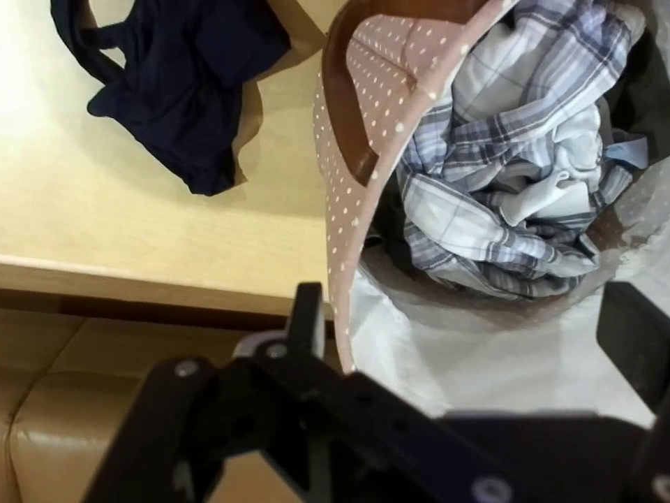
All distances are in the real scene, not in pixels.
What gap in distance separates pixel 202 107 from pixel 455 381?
0.429 m

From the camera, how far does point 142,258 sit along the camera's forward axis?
0.765m

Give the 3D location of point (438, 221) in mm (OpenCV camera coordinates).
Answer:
(96, -28, 469)

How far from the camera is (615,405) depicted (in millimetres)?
416

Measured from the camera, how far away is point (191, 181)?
0.691 metres

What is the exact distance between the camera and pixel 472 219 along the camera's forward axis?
0.464m

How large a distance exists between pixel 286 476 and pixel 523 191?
0.421 meters

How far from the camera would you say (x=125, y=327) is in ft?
3.570

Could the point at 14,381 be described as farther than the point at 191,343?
No

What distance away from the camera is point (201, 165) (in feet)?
2.192

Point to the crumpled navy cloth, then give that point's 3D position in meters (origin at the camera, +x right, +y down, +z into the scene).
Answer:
[191, 84], at (-0.164, -0.192, 0.604)

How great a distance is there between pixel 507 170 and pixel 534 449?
0.418 m

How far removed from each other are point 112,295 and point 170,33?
27.29 inches

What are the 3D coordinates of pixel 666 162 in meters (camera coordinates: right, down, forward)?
(0.342, -0.092, 0.508)

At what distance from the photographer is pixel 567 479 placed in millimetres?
79

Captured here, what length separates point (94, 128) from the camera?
0.691 meters

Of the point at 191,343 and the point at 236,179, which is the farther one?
the point at 191,343

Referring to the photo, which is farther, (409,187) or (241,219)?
(241,219)
